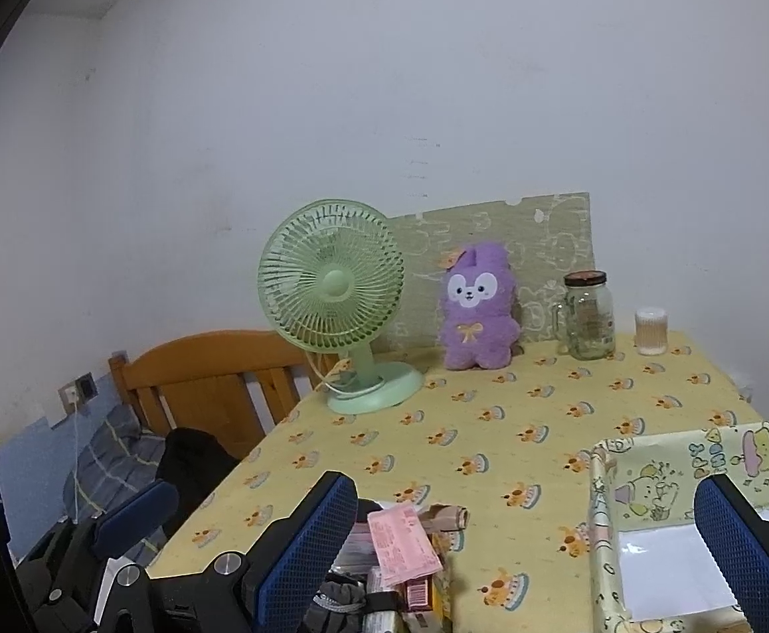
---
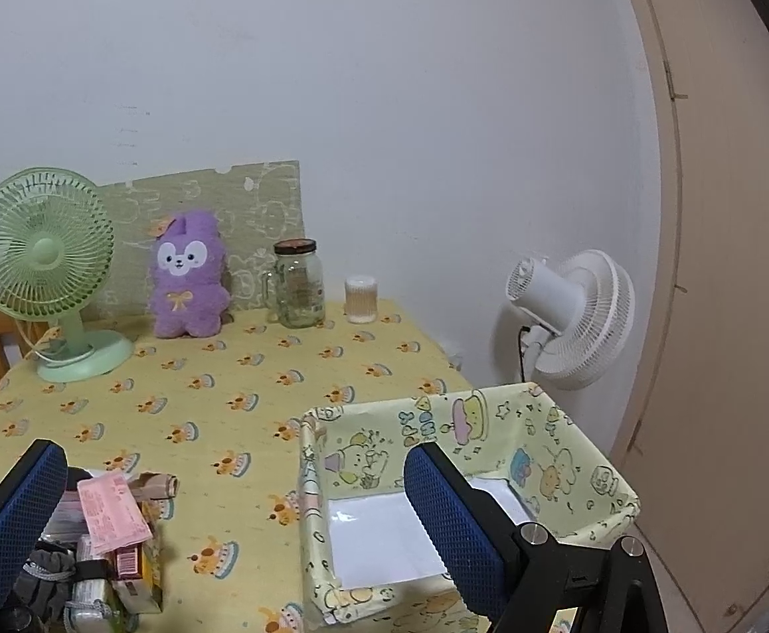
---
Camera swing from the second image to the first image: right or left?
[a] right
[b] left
b

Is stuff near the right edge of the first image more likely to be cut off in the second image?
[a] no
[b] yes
a

